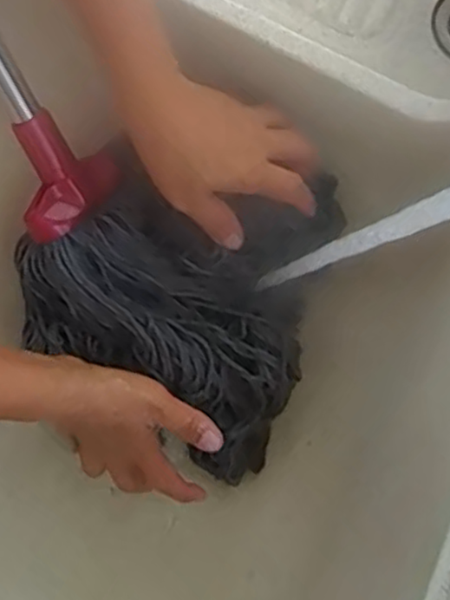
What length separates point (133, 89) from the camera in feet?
1.24

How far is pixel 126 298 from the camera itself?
1.598 feet

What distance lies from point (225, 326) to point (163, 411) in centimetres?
8.2

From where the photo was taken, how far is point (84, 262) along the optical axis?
477 mm

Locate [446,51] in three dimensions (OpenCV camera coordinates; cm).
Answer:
(16.2, -18.5, 50.3)

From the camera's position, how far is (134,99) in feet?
1.25

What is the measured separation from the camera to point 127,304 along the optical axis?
488 mm

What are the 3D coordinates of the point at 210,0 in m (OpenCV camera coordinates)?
(-0.009, -0.188, 0.408)

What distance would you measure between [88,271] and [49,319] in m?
0.05

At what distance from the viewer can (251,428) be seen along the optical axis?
53.5 cm

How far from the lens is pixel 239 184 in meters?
0.42

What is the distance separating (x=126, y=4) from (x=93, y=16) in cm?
2.0

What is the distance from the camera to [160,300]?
0.49 metres

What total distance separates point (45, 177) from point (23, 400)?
0.517 ft

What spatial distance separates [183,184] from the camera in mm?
408

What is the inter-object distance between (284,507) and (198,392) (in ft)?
0.36

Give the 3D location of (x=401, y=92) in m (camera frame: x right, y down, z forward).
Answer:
(0.111, -0.133, 0.433)

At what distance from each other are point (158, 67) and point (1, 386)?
20.4 cm
